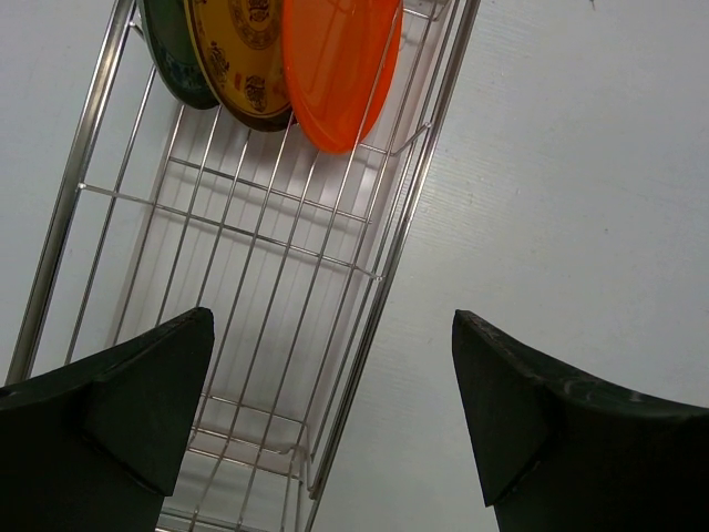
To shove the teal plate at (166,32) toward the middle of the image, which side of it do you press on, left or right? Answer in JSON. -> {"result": "left"}
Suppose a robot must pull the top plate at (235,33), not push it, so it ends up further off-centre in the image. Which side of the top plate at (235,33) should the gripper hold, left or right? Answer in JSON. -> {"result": "left"}
